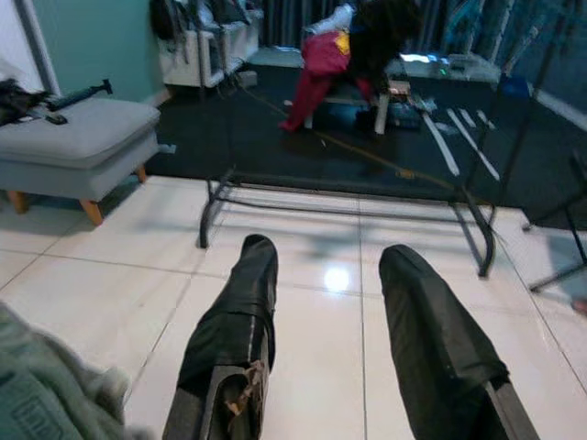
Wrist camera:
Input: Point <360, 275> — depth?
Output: 121.1 cm
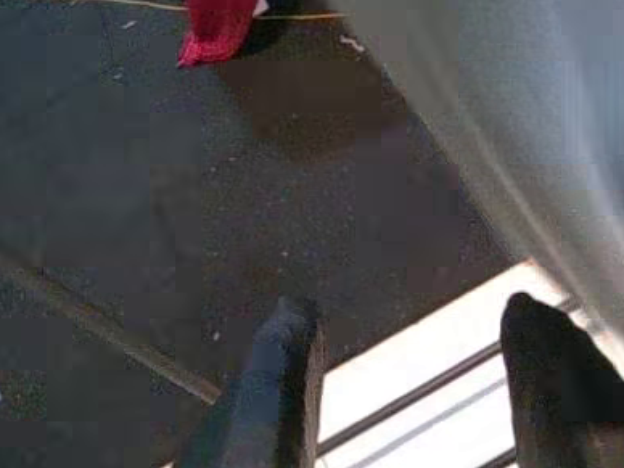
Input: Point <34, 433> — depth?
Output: 94.6 cm
